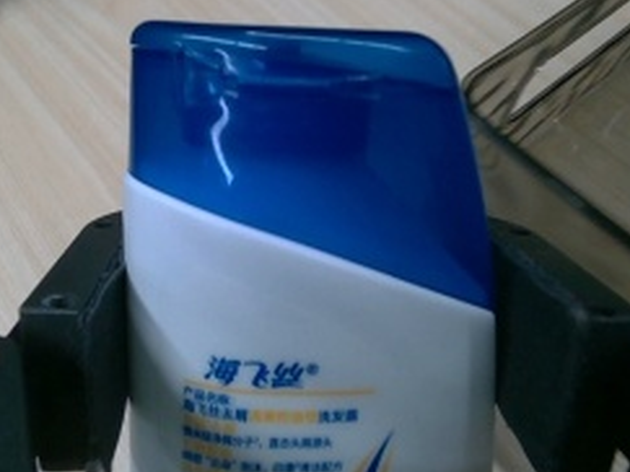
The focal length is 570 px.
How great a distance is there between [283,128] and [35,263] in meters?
0.162

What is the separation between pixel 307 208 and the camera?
73 mm

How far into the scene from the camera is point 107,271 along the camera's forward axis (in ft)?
0.252

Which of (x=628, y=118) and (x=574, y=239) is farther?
(x=628, y=118)

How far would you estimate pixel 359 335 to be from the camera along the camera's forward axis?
74mm

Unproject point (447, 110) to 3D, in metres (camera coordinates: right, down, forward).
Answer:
(0.017, -0.017, 0.077)

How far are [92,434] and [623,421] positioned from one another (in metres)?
0.067

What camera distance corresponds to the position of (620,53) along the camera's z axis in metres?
0.234

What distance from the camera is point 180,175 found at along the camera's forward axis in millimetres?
73

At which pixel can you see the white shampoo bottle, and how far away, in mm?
(309, 325), 73 mm

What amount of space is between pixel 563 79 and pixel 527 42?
0.236 feet

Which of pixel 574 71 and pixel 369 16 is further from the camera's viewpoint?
pixel 369 16

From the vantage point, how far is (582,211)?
125 millimetres

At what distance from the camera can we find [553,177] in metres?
0.128

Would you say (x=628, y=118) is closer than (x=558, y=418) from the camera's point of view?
No

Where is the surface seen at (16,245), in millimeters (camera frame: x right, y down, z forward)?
(-112, 4, 201)

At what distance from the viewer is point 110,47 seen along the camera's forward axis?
244mm

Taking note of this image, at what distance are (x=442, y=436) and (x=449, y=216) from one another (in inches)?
1.16
